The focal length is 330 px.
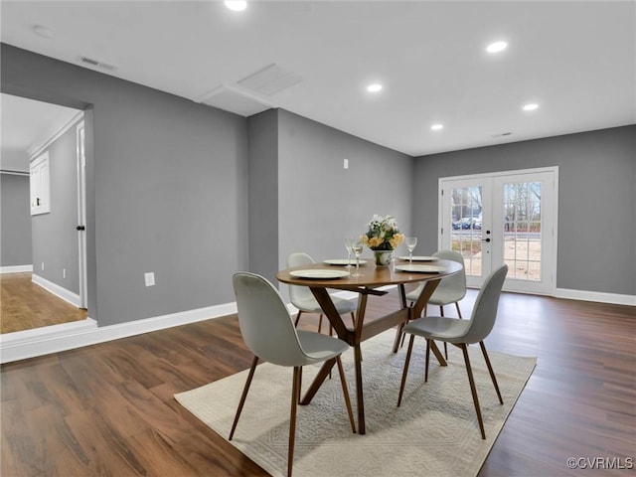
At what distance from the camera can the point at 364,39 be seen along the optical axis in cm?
248

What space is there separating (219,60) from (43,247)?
496 cm

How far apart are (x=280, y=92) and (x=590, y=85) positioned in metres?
3.12

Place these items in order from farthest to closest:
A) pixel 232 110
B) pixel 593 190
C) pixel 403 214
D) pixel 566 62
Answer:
pixel 403 214 > pixel 593 190 > pixel 232 110 > pixel 566 62

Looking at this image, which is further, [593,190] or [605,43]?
[593,190]

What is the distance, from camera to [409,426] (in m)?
1.75

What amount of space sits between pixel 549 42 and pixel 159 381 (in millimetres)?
3775

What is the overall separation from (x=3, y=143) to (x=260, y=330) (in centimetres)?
666

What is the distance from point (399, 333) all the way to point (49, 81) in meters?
3.59

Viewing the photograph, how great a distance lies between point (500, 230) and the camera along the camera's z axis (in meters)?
5.65

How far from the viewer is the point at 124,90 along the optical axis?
3219 millimetres

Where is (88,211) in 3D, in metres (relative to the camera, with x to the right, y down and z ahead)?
(-2.18, -0.26, 3.14)

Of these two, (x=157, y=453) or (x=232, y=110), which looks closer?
(x=157, y=453)

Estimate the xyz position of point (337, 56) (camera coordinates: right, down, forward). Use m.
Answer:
(0.16, -1.50, 2.72)

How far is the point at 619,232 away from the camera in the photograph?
464cm

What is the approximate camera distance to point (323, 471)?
1431 millimetres

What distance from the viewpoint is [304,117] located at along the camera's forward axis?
425 cm

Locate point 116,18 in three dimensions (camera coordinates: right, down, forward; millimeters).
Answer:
(-1375, -1504, 2254)

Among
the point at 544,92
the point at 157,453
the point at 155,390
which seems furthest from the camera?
the point at 544,92

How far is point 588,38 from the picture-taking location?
2.45 m

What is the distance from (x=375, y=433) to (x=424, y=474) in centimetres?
32

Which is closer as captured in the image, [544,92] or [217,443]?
[217,443]

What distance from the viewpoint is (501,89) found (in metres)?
3.39
